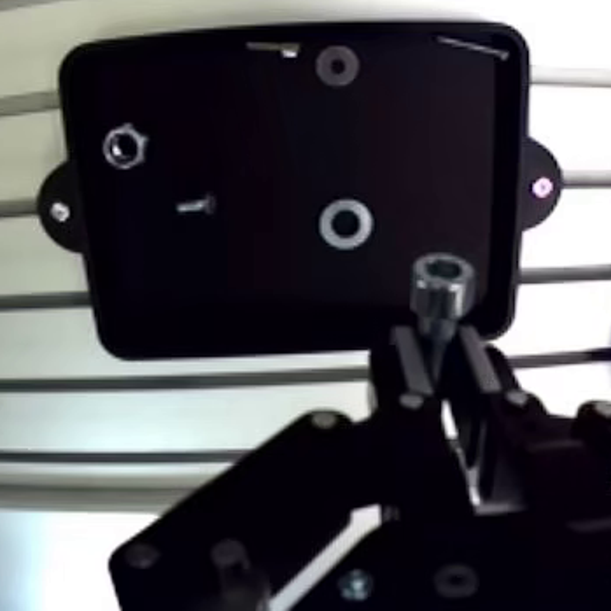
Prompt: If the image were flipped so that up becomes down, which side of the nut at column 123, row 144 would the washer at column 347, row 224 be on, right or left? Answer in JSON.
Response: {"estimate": "right"}

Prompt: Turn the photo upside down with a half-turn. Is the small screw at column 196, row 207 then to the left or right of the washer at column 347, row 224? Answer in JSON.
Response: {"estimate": "right"}

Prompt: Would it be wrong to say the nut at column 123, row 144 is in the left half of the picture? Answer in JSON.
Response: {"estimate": "no"}

